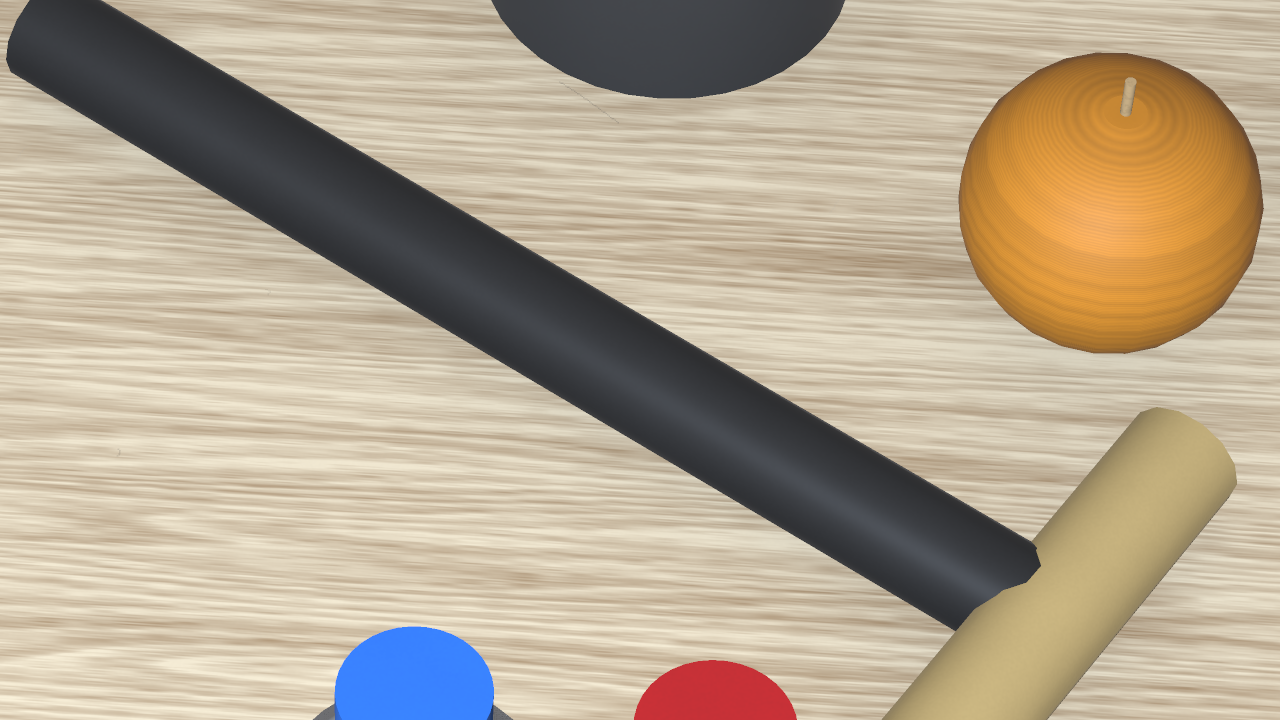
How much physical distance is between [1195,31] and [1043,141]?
0.367 feet

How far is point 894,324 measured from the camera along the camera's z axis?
1246mm

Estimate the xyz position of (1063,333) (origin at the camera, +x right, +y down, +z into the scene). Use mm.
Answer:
(93, -6, 1218)

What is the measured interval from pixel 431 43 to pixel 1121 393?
18.5 cm

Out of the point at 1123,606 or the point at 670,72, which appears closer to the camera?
the point at 1123,606

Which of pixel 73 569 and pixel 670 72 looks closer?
pixel 73 569

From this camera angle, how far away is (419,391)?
122.9cm

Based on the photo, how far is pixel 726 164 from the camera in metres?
1.27

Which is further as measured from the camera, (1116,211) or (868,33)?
(868,33)

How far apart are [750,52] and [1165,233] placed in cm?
12.7

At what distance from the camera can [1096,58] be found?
122.2cm

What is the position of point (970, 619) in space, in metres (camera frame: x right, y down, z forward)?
(0.070, 0.055, 1.171)

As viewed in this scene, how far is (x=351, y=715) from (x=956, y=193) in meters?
0.28

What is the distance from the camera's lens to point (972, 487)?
3.998 feet

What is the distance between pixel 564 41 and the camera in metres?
1.28

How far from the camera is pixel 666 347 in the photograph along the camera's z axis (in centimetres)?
120.7

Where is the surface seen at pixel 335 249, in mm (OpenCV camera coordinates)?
(-68, -25, 1234)

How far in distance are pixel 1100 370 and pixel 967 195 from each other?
0.175ft

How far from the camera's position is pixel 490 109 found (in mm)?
1280

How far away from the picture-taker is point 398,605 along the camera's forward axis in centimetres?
119.3

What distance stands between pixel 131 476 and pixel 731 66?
176mm
